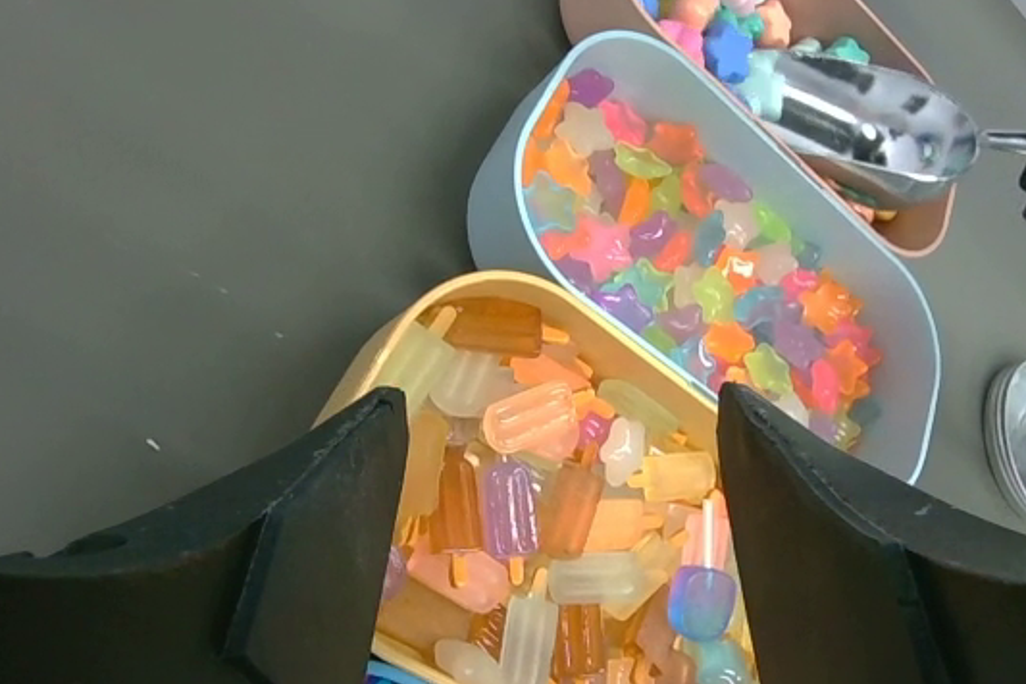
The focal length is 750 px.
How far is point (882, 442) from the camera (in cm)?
28.7
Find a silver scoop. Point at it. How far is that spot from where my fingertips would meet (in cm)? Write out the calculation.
Where the fingertips would meet: pixel (559, 404), depth ≈ 14.9 cm
Silver scoop: pixel (872, 128), depth ≈ 29.8 cm
Ahead = object depth - fingertip depth = 29.8 - 14.9 = 14.9 cm
Right of the fingertips ≈ 12.6 cm
Down from the fingertips ≈ -9.1 cm
Distance = √(ahead² + right² + down²) = √(14.9² + 12.6² + (-9.1)²) = 21.5 cm
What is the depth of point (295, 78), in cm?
22.8
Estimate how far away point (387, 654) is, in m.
0.17
